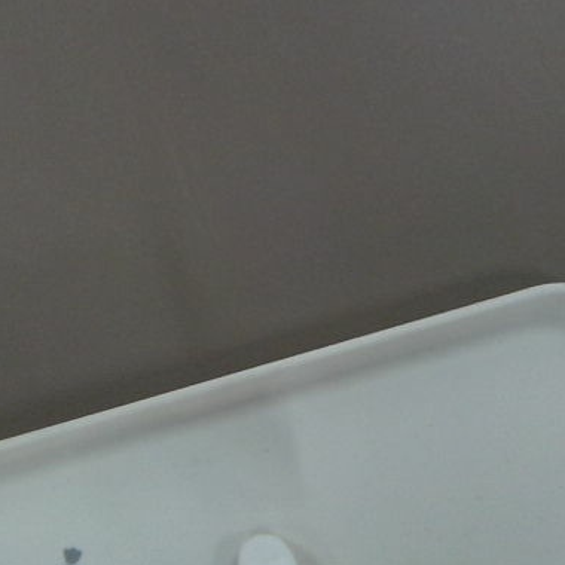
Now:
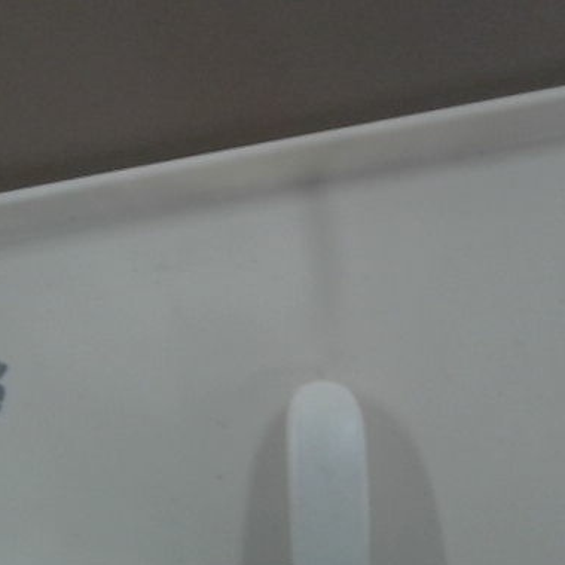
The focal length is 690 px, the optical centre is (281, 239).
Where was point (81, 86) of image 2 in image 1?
[122, 324]
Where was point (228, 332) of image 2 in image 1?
[250, 509]
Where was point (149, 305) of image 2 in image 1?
[187, 493]
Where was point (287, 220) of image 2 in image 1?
[288, 416]
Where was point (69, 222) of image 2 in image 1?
[121, 434]
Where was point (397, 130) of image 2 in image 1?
[365, 344]
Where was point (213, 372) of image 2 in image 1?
[241, 543]
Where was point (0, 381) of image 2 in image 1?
[77, 564]
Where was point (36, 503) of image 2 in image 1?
out of view
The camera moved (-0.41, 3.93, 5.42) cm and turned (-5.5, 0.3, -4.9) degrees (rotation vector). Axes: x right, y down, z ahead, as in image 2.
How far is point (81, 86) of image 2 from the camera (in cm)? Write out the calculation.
Match in image 1: (122, 324)
Lens distortion: small
Corrected for the turn = (122, 324) rotated by (5.5, -0.3, 4.9) degrees = (115, 244)
Parallax in y = 244 - 86 = 158 px
Pixels from centre = 244 - 239 = 5 px
Depth = (focal length · move down - pixels from centre · move ahead) / parallax = (690 · 3.93 - 5 · 5.42) / 158 = (2711.7 - 27.1) / 158 = 2684.6 / 158 = 17.0 cm
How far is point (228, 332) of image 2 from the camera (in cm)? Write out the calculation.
Match in image 1: (250, 509)
Lens distortion: small
Corrected for the turn = (250, 509) rotated by (5.5, -0.3, 4.9) degrees = (228, 432)
Parallax in y = 432 - 332 = 100 px
Pixels from centre = 432 - 239 = 193 px
Depth = (focal length · move down - pixels from centre · move ahead) / parallax = (690 · 3.93 - 193 · 5.42) / 100 = (2711.7 - 1046.06) / 100 = 1665.64 / 100 = 16.7 cm
